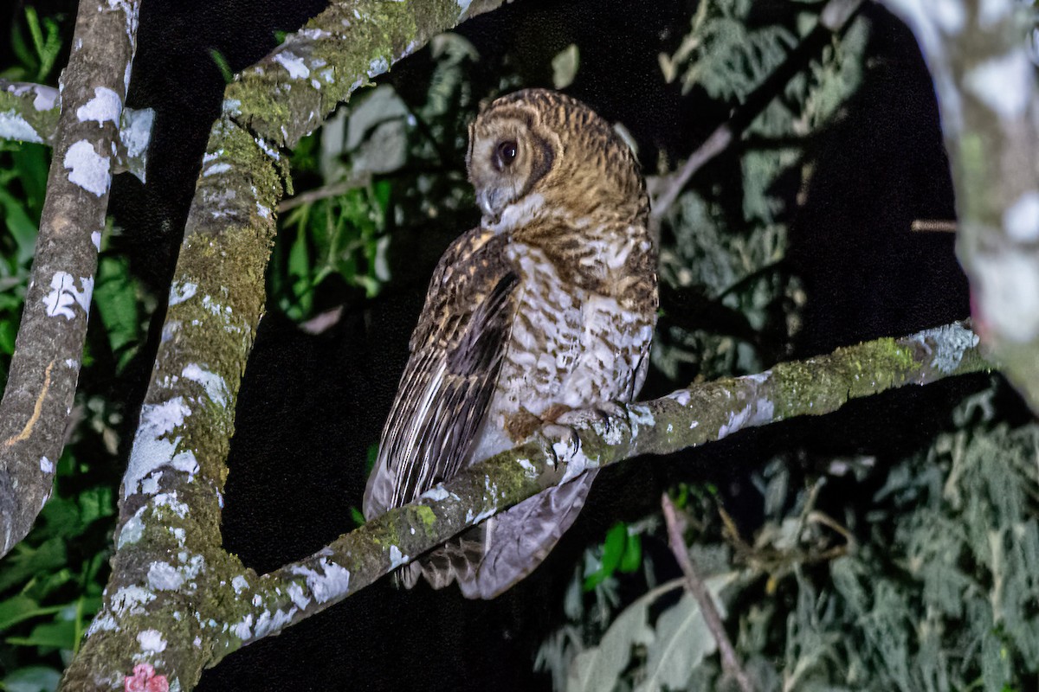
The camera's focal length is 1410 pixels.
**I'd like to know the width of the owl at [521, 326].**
About 15.4 cm across.

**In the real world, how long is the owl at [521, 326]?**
Roughly 33.5 cm.

